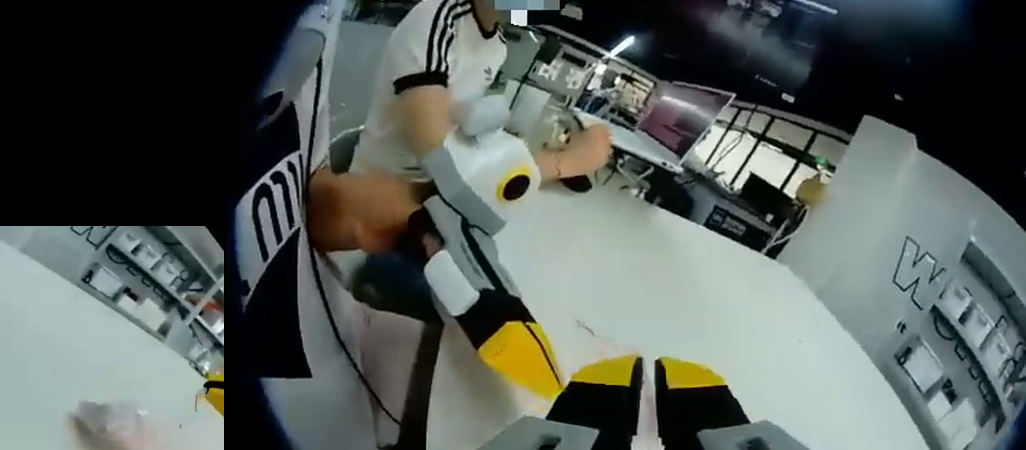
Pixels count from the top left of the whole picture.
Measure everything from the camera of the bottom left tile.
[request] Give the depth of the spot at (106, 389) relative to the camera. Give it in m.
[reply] The spot at (106, 389) sits about 0.262 m away.
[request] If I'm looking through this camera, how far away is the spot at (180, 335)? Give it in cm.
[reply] Around 198.0 cm.
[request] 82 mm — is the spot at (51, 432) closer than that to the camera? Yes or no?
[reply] no
